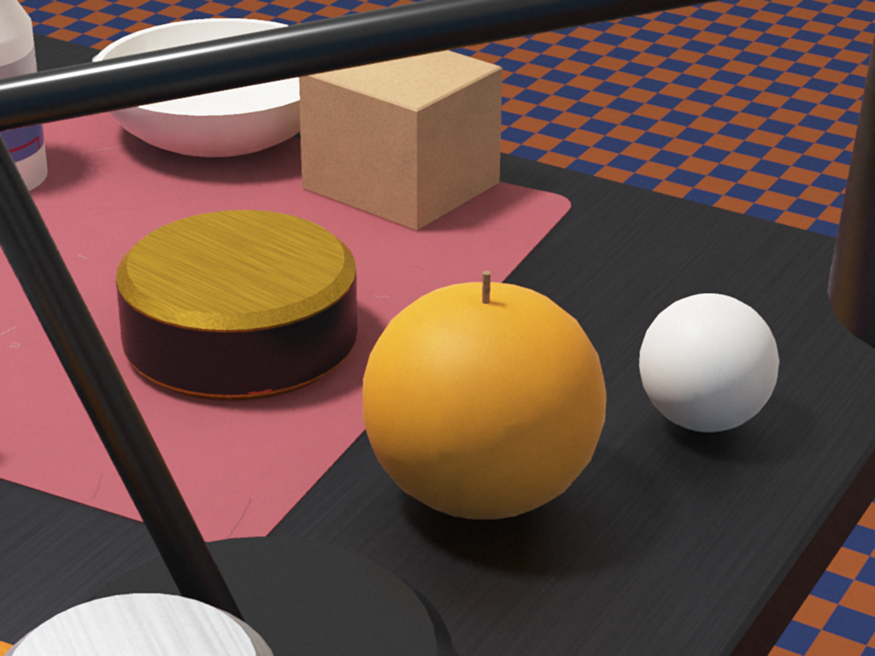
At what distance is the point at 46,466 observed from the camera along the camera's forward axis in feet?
2.08

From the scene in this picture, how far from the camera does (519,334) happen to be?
57.6 centimetres

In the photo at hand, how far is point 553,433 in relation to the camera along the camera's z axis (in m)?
0.57

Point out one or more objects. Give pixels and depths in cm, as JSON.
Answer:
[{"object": "ball", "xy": [708, 363], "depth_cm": 62.5}, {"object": "can", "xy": [237, 304], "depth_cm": 65.5}]

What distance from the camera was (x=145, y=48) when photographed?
87.3 centimetres

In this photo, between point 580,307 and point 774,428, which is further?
point 580,307

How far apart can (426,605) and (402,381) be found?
0.07m

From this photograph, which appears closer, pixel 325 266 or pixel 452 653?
pixel 452 653

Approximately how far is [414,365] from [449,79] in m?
0.23

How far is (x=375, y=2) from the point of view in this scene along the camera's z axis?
2810 millimetres

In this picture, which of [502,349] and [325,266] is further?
[325,266]

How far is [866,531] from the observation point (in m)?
1.70

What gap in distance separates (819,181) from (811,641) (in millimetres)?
865

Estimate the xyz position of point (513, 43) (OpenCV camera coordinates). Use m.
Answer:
(0.105, -0.396, 2.678)

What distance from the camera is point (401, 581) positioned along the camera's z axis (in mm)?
553

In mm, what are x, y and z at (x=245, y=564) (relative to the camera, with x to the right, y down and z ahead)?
(-56, 69, 560)

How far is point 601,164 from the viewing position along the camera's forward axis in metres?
2.35

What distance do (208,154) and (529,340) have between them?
0.928ft
